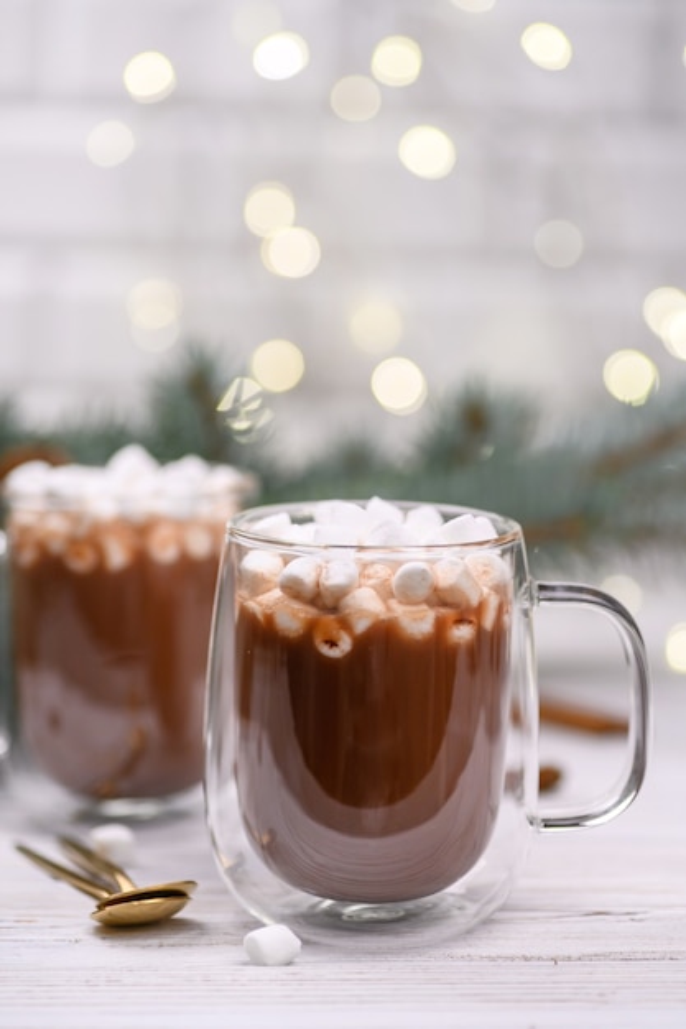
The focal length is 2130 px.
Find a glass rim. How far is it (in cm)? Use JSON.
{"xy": [306, 546], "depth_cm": 59.5}
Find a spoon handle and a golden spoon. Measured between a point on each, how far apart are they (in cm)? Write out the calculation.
Spoon handle: pixel (64, 873), depth ~ 64.9 cm
Golden spoon: pixel (122, 899), depth ~ 61.0 cm
Difference across the image ~ 2.2 cm
Depth difference = 64.9 - 61.0 = 3.9 cm
Total distance = sqrt(difference across the image**2 + depth difference**2) = sqrt(2.2**2 + 3.9**2) = 4.5 cm
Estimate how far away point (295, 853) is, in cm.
60.9
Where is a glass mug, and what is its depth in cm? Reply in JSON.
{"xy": [384, 715], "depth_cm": 59.2}
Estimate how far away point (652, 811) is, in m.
0.718
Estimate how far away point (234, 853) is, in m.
0.632
